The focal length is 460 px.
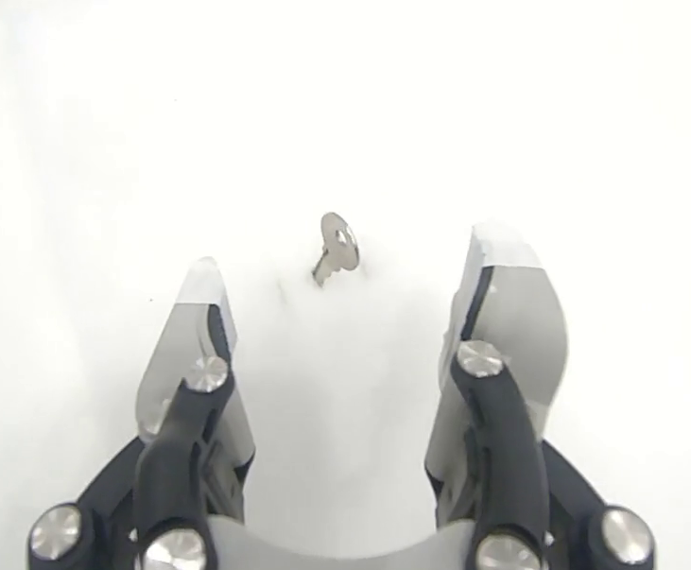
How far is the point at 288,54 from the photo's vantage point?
17.4cm

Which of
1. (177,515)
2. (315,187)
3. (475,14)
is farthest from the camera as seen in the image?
(475,14)

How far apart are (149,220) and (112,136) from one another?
0.04 meters

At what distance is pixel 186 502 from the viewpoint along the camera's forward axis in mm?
66

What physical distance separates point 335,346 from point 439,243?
0.05 metres

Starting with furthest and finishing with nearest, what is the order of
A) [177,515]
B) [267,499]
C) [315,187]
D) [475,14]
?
[475,14] > [315,187] > [267,499] > [177,515]

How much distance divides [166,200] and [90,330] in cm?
5.1

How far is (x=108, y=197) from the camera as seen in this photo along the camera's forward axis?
0.510 ft

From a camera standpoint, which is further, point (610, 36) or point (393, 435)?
point (610, 36)

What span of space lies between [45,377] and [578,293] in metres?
0.18

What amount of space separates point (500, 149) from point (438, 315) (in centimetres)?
7.0

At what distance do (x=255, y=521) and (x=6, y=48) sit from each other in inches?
7.89

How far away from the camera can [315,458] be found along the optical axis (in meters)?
0.14

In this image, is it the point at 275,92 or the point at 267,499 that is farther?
the point at 275,92

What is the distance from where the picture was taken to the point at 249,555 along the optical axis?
0.06 metres

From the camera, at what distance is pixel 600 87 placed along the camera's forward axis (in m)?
0.18

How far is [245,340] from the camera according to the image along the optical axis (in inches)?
5.90

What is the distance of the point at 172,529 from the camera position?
0.207 ft

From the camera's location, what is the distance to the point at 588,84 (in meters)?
0.18

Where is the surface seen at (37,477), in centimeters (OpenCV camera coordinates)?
(-9.5, 6.0, 13.6)

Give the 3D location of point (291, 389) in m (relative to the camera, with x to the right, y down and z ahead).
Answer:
(-0.016, 0.034, 0.148)

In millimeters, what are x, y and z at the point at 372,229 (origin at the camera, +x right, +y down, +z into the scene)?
(11, -20, 162)

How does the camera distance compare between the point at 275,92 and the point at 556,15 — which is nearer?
the point at 275,92
